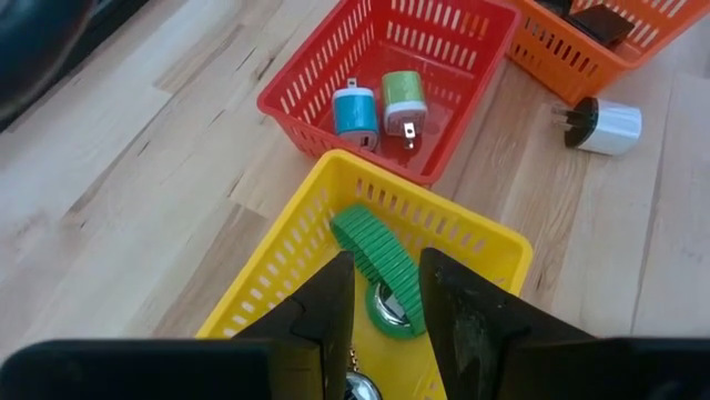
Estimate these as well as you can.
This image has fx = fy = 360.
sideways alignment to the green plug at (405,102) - 0.02 m to the right
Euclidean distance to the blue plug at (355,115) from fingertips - 0.15 m
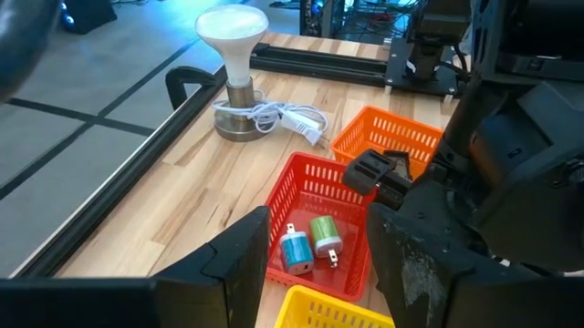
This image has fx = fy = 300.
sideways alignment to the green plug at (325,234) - 0.02 m to the right
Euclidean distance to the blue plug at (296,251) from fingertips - 0.20 m
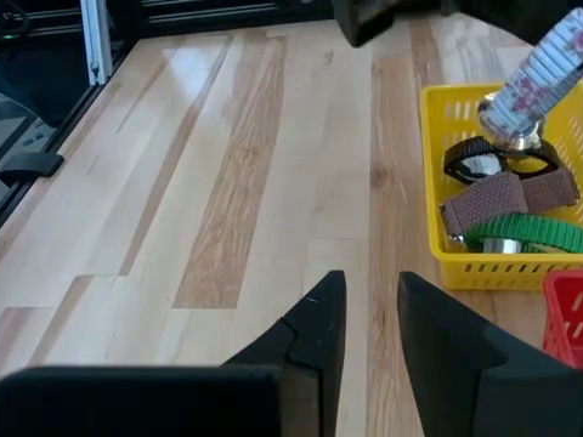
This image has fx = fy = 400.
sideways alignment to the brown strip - 0.08 m to the right
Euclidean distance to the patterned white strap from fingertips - 0.14 m
